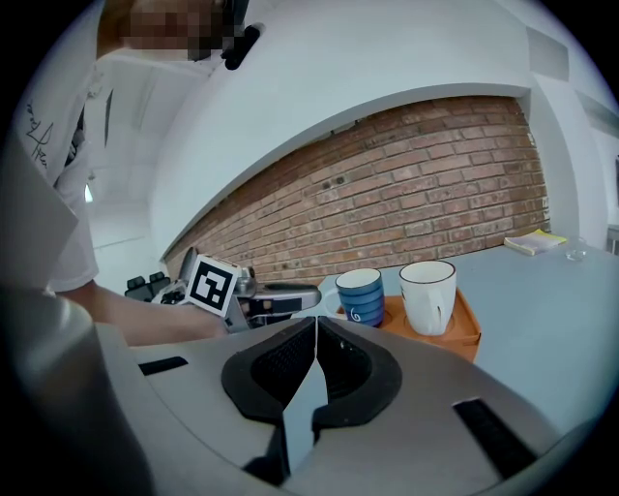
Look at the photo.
The spot at (282, 145) and the spot at (273, 250) differ in depth, and the closer of them is the spot at (282, 145).
The spot at (195, 313) and the spot at (268, 219) differ in depth, and the closer of them is the spot at (195, 313).
The spot at (238, 181) and the spot at (386, 224) differ in depth, and the closer of them is the spot at (386, 224).
Seen from the camera, the spot at (369, 321) lies at a depth of 20.9 cm.
